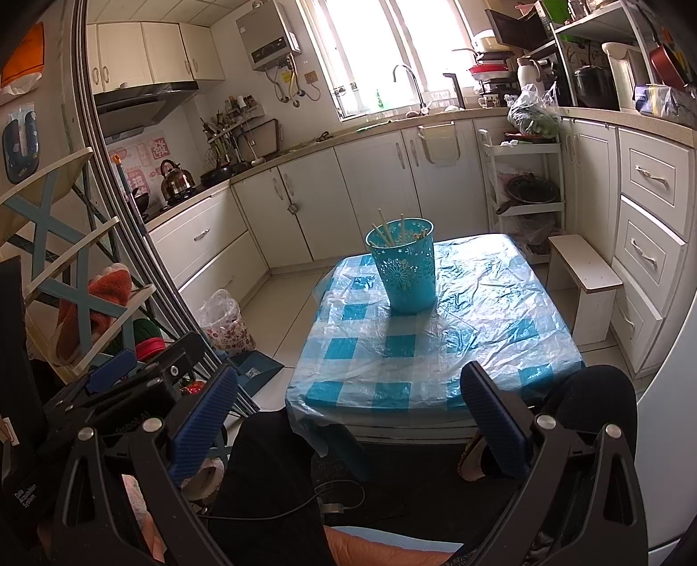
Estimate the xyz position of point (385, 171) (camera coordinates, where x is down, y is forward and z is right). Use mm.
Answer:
(-587, 1355, 193)

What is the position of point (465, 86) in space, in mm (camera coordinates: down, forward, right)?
(-1352, 1392, 796)

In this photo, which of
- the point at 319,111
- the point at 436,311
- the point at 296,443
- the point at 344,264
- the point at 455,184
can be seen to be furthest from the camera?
the point at 319,111

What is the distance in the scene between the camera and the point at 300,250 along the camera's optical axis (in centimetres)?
176.8

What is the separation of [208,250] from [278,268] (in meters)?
0.57

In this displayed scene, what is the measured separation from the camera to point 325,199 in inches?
60.11

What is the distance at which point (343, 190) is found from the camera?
1473 millimetres

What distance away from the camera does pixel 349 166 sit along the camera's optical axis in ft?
4.54

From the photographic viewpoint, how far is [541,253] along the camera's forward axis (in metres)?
1.11

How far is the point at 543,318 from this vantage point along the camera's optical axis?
1.300ft

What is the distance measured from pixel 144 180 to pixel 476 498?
7.755ft

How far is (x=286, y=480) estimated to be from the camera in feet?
1.04

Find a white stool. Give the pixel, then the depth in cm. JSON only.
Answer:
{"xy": [584, 268], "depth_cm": 67.7}

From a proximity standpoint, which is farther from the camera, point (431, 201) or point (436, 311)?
point (431, 201)

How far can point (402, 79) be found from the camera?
4.867 ft

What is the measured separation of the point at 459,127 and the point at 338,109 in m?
0.95

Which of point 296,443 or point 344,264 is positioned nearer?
point 296,443

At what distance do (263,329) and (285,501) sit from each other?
1.21 metres
